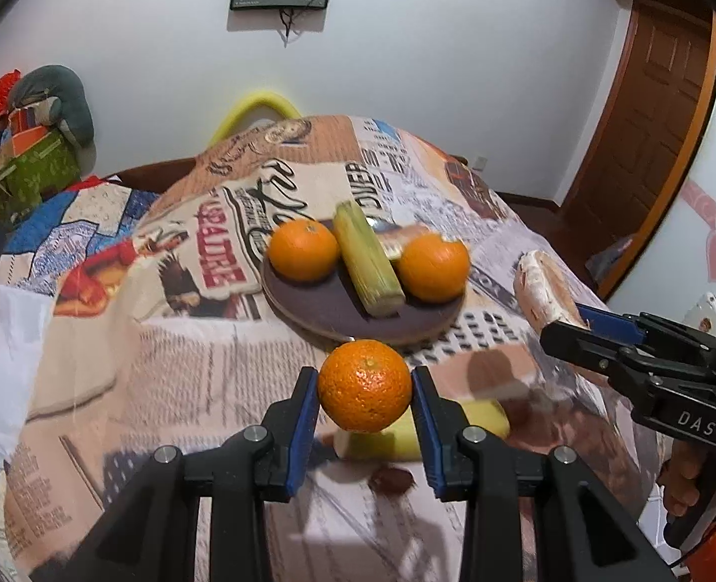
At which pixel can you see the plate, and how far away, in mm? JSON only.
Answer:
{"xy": [346, 311], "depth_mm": 263}

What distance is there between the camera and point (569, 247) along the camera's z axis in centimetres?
169.7

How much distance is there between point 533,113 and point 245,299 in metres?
1.999

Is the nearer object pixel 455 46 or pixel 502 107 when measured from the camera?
pixel 455 46

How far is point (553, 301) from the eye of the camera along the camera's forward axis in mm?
143

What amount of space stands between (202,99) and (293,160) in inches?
41.19

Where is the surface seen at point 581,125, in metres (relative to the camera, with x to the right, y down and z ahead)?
(1.575, -1.199, 1.522)

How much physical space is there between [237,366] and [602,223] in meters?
2.259

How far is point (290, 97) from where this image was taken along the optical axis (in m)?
1.177

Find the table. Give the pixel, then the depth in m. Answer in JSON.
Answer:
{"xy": [176, 366], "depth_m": 0.192}

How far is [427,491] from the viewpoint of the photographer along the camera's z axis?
157 mm

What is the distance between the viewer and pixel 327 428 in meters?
0.189

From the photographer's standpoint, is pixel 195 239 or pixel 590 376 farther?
pixel 195 239

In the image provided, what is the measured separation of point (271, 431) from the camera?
3.13 inches

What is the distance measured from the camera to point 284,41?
0.971m

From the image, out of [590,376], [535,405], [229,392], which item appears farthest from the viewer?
[535,405]

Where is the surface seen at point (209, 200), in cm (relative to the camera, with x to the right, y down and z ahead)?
(-21.9, -13.4, 40.5)

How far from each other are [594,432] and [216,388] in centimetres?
31.0

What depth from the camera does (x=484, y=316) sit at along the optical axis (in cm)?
28.2
